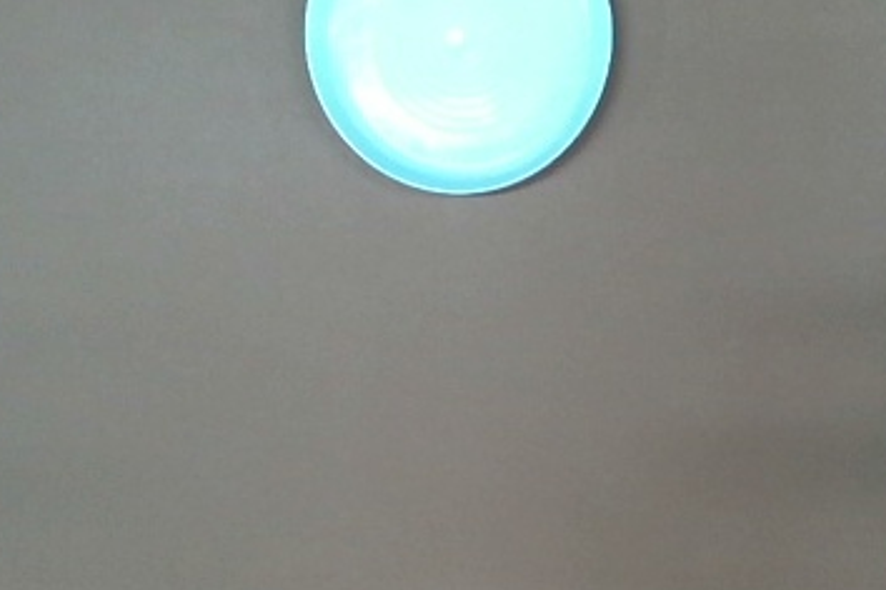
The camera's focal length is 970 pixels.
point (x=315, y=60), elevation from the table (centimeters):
1.5
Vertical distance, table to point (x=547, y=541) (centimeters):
0.0
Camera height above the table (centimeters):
61.8
